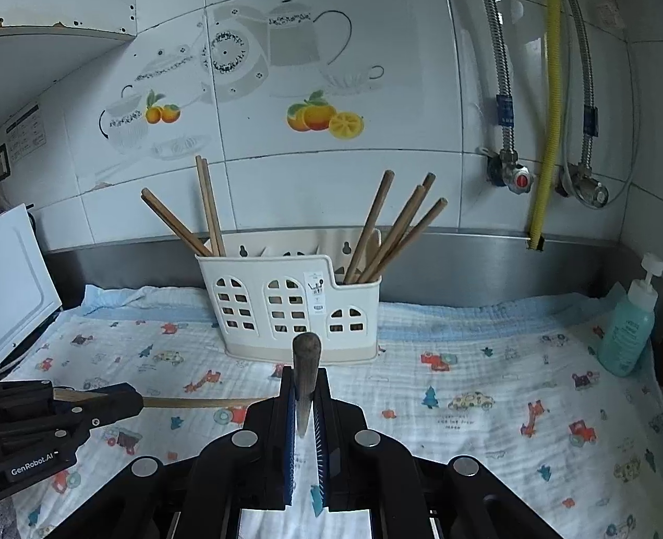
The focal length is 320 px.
> How far away does the point at (322, 171) sit from the point where this was shot? Use m.
0.426
> What depth would a depth sensor at the camera report for the point at (406, 154)? Use m.
0.402
> I want to know how far the point at (187, 169) is from the camera. Use m.
0.439
